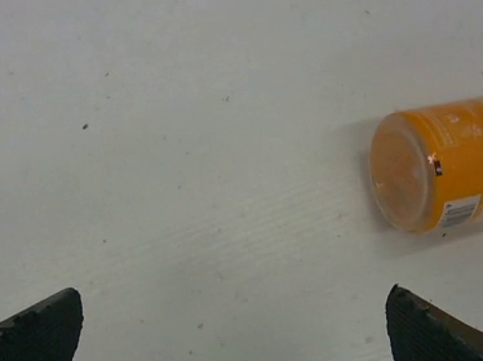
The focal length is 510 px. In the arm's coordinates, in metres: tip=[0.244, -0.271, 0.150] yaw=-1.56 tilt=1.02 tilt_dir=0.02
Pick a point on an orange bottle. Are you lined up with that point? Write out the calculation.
Orange bottle: at (459, 163)
Where the gripper would land if lowered straight down: (238, 327)
Gap right in the picture ≈ 0.099 m
Gap up in the picture ≈ 0.072 m
Picture right, in the arm's axes = (cos(yaw), sin(yaw)) = (cos(-1.56), sin(-1.56)) = (0.011, -1.000)
Picture up, in the arm's axes = (-sin(yaw), cos(yaw)) = (1.000, 0.011)
Move = gap right * picture right + gap up * picture up = 0.099 * (0.011, -1.000) + 0.072 * (1.000, 0.011) = (0.073, -0.098) m
Goal = tip + move = (0.244, -0.271) + (0.073, -0.098) = (0.317, -0.369) m
Length of the move = sqrt(0.073^2 + (-0.098)^2) = 0.122 m
Lined up (within 0.02 m)? 0.122 >= 0.02, so no
